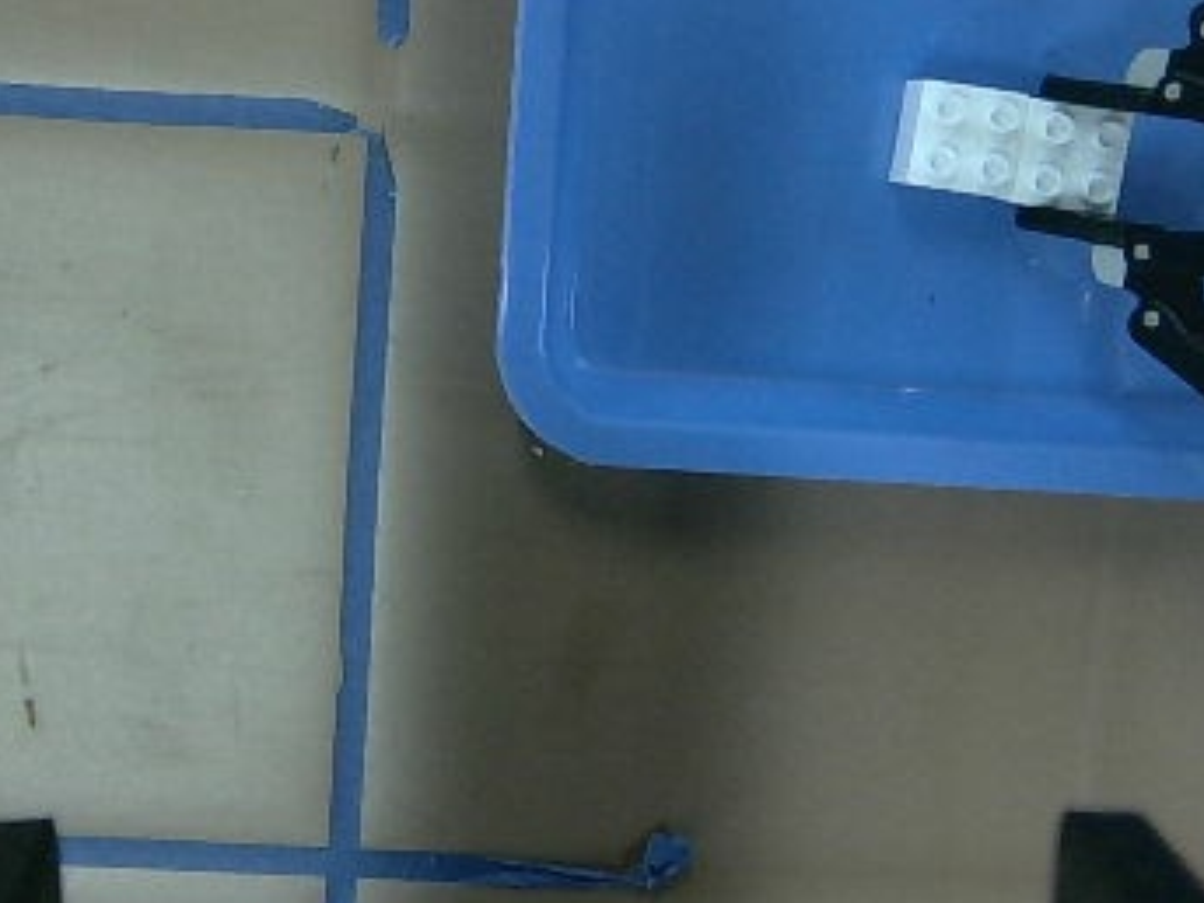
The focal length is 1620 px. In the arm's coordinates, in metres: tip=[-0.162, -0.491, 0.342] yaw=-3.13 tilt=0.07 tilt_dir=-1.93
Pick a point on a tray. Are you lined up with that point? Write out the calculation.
Tray: at (519, 106)
Where the gripper would land: (459, 386)
Offset right in the image ≈ 0.018 m
Offset up in the image ≈ 0.085 m
Image right, in the arm's axes = (cos(yaw), sin(yaw)) = (cos(-3.13), sin(-3.13)) = (-1.000, -0.012)
Image up, in the arm's axes = (-sin(yaw), cos(yaw)) = (0.012, -1.000)
Move = offset right · image right + offset up · image up = 0.018 · (-1.000, -0.012) + 0.085 · (0.012, -1.000) = (-0.017, -0.085) m
Goal = tip + move = (-0.162, -0.491) + (-0.017, -0.085) = (-0.179, -0.576) m
Length of the move = √((-0.017)² + (-0.085)²) = 0.087 m
Lined up (within 0.02 m)? 0.087 ≥ 0.02, so no
